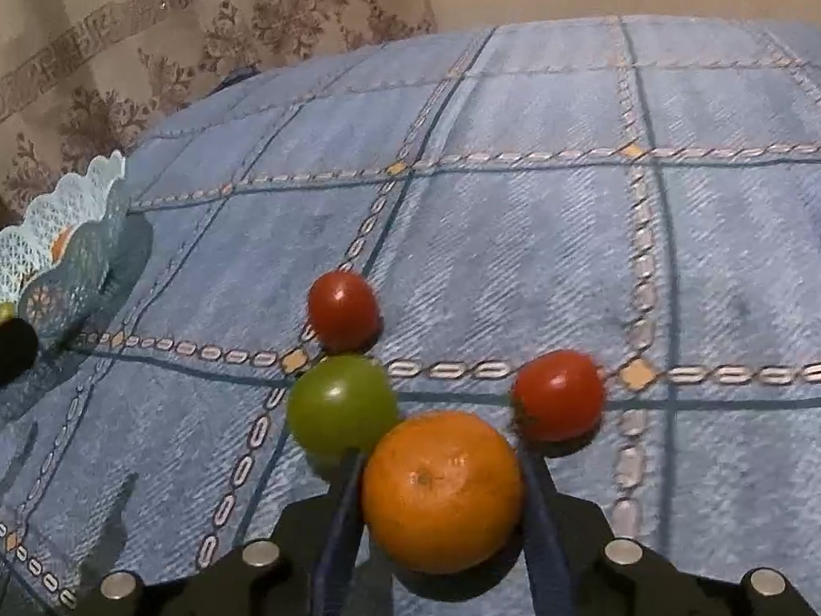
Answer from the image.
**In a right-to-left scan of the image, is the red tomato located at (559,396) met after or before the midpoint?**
before

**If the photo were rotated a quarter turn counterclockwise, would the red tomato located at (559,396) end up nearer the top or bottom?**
top

